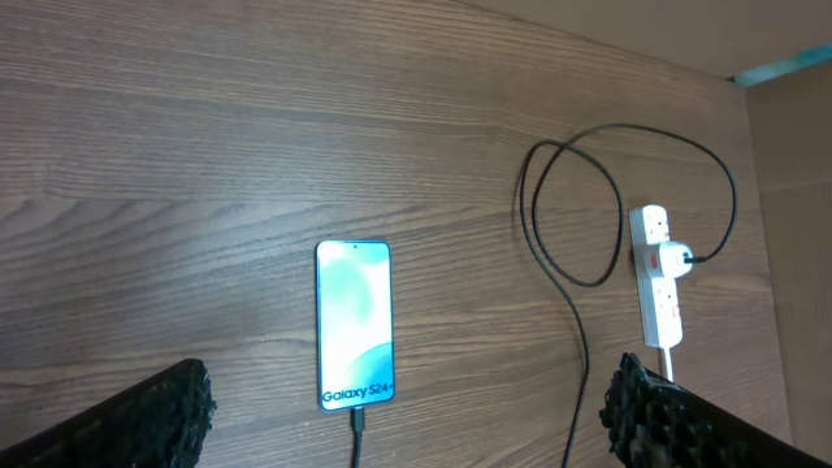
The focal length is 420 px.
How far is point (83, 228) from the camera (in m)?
0.323
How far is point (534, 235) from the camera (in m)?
0.540
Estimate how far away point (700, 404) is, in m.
0.073
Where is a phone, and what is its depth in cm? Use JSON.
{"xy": [356, 363], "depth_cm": 40.4}
